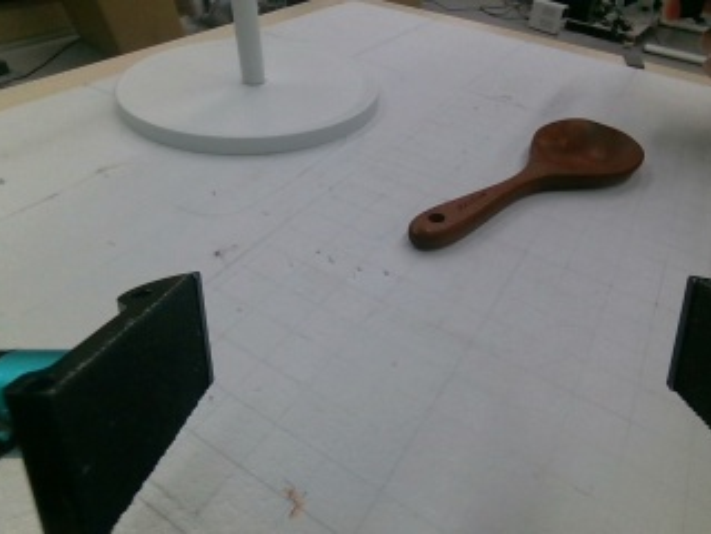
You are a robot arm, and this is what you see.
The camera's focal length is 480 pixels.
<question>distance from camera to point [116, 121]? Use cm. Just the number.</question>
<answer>36.8</answer>
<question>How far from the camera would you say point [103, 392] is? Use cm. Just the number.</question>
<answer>6.7</answer>
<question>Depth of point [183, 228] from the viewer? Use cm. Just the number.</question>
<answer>27.6</answer>
